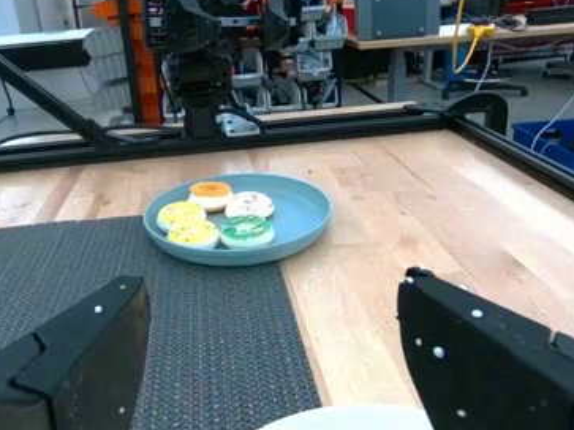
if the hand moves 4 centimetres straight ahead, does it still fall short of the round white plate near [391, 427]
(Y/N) Y
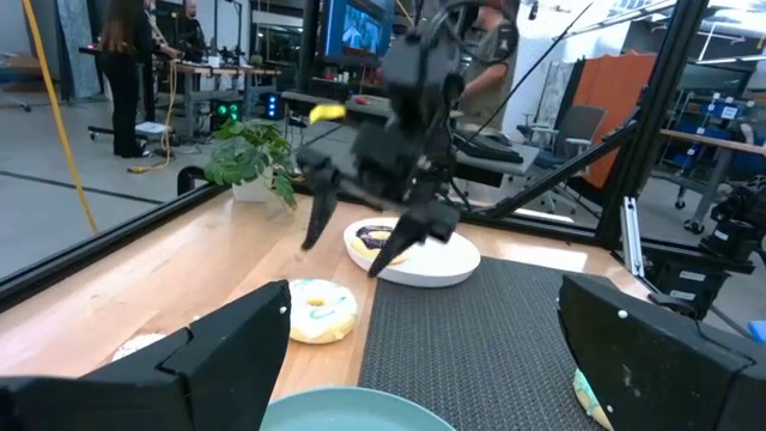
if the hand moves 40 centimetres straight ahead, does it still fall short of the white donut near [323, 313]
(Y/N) N
